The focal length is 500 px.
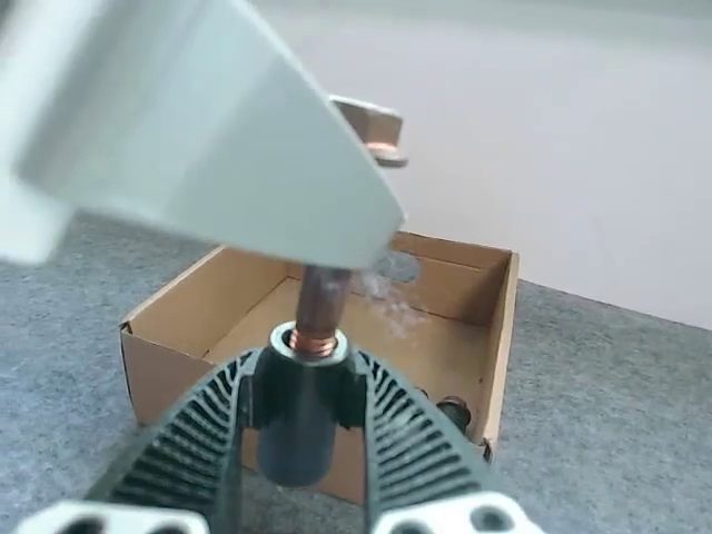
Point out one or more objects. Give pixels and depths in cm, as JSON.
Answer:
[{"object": "dark sleeve", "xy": [298, 413], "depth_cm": 11.3}]

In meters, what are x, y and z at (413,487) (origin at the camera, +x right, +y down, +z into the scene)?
(0.008, 0.036, 0.082)

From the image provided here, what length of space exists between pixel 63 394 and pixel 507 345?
261 mm

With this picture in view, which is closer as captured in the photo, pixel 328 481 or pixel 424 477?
pixel 424 477

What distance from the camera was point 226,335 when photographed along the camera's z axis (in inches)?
13.56

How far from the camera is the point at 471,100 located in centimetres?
40.9

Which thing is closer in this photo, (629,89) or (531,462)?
(531,462)

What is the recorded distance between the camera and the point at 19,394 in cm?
30.0

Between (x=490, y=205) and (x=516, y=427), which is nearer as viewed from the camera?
(x=516, y=427)

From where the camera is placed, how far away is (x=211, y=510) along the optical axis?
0.078m

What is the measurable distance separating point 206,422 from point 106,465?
208 millimetres

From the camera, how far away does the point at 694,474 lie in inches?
10.85

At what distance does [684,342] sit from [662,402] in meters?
0.088

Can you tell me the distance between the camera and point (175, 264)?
0.451 meters

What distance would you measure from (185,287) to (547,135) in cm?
29.3

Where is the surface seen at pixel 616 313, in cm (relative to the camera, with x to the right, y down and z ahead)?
(21.0, 3.8, 41.7)

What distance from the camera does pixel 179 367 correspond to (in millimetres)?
238

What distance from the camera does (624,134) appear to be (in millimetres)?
374
